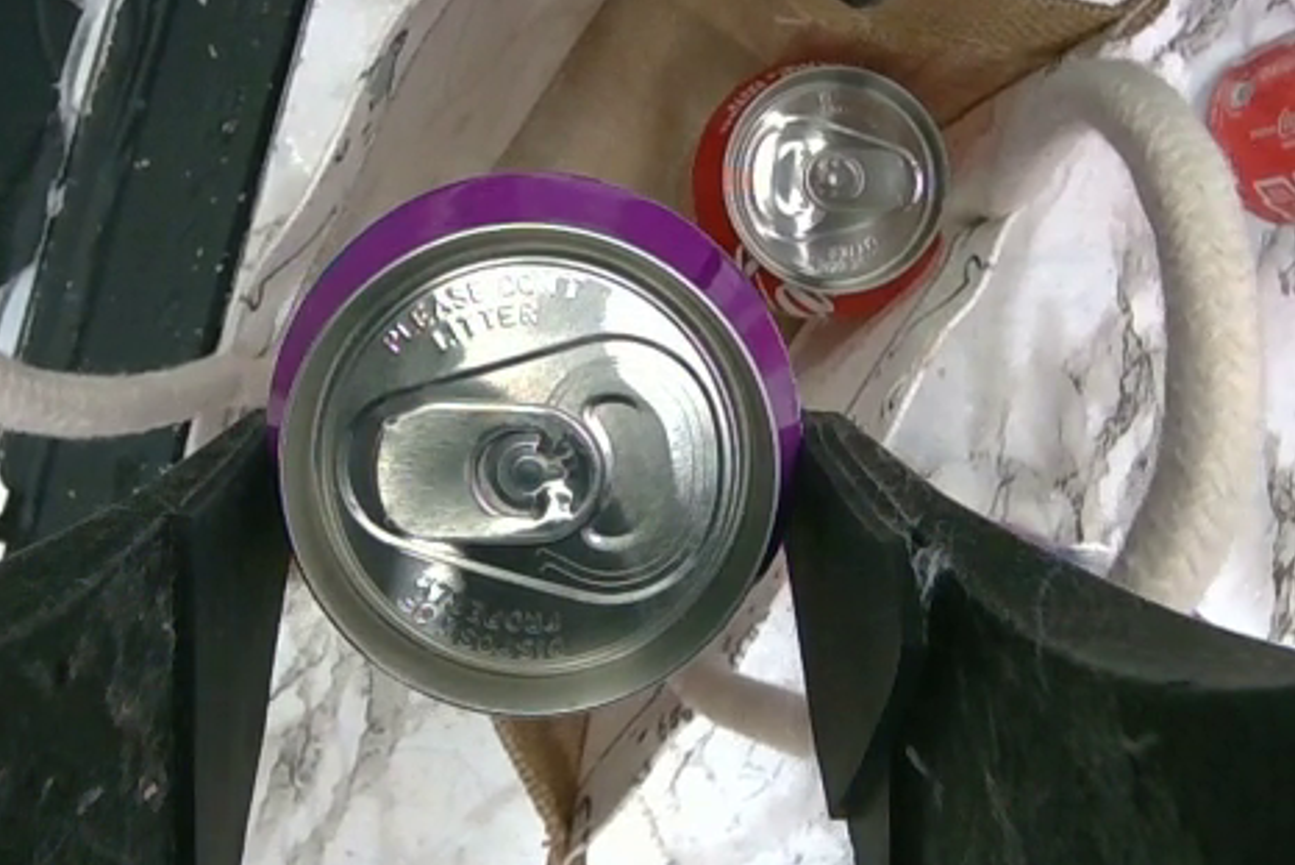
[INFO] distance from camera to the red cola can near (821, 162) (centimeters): 25.7
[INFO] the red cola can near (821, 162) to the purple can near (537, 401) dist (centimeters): 15.9
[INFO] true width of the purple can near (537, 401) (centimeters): 5.6
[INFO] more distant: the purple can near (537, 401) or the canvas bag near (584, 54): canvas bag
